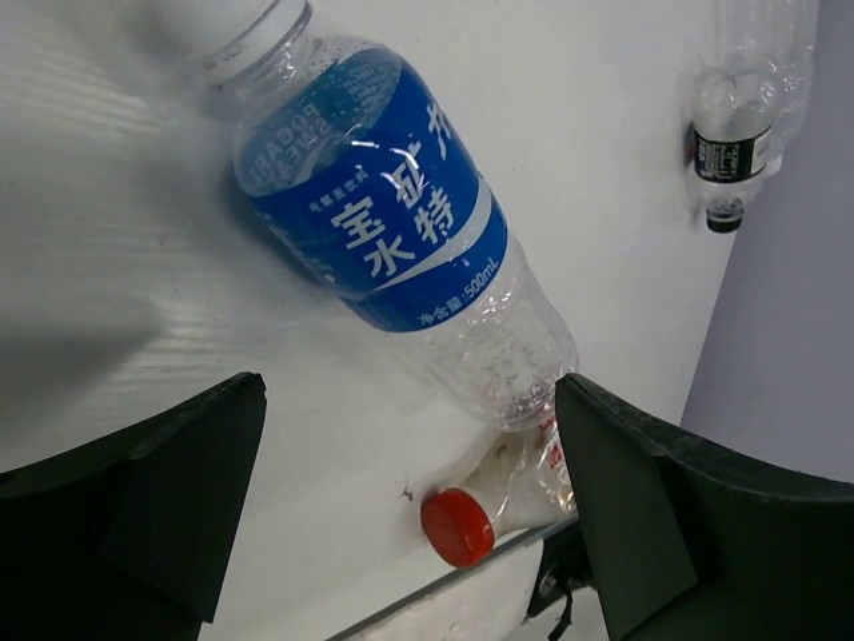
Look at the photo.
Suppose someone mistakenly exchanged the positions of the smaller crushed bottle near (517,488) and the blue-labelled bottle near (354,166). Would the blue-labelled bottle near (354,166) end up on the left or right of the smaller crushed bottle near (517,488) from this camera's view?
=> right
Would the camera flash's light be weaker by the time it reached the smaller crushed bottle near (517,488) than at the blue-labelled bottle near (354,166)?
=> yes
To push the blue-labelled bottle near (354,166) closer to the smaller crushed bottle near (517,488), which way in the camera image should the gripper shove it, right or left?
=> right
